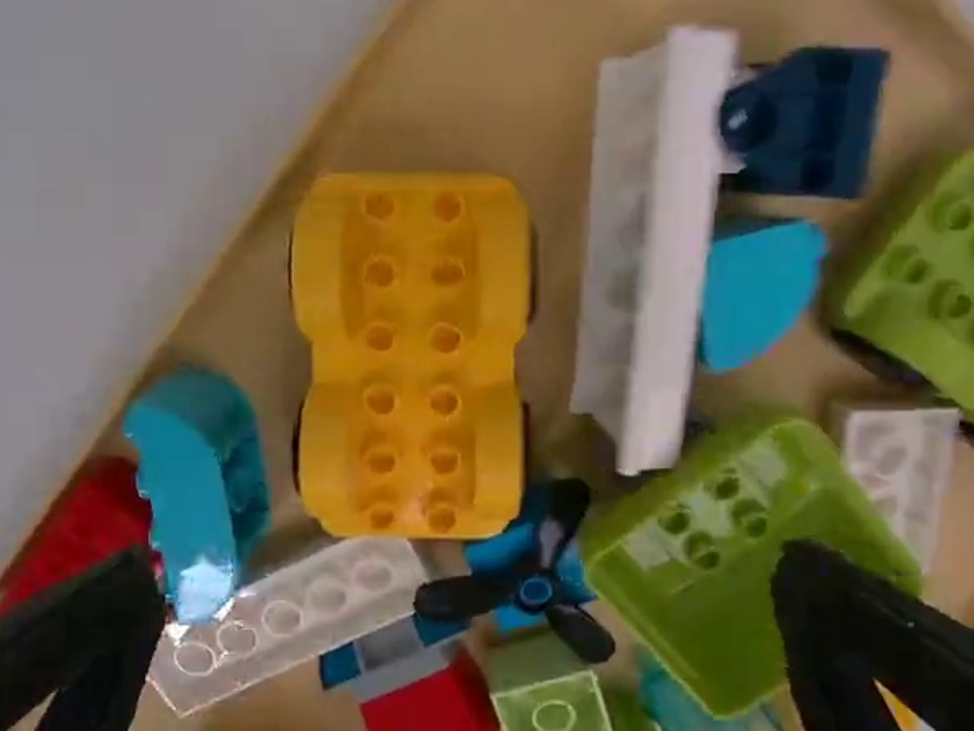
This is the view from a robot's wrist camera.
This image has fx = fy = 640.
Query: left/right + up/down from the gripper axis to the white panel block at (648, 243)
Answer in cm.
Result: right by 4.0 centimetres; up by 3.1 centimetres
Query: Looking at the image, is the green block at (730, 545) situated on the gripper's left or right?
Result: right
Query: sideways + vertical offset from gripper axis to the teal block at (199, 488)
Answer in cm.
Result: left by 6.9 centimetres; down by 3.2 centimetres
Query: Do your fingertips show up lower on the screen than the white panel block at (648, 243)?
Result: yes
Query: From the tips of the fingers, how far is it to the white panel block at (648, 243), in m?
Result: 0.083 metres
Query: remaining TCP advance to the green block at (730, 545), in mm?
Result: 68 millimetres
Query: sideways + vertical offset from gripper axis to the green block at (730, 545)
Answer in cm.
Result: right by 7.5 centimetres; down by 5.8 centimetres
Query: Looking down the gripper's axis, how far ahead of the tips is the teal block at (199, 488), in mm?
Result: 61 millimetres
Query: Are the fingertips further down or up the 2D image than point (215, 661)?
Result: up
